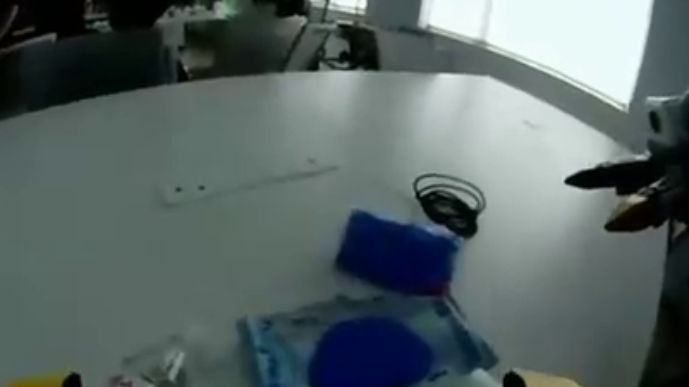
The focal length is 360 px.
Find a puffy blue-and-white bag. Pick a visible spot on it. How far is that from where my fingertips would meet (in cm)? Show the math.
Where the fingertips would meet: pixel (305, 346), depth ≈ 12.4 cm
Puffy blue-and-white bag: pixel (396, 251), depth ≈ 39.7 cm
Forward = object depth - fingertip depth = 39.7 - 12.4 = 27.3 cm
Right of the fingertips ≈ 9.6 cm
Down from the fingertips ≈ 0.1 cm
Total distance = √(forward² + right² + down²) = √(27.3² + 9.6² + 0.1²) = 28.9 cm
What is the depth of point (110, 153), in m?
0.579
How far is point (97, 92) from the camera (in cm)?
96.4
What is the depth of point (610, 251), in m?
0.436
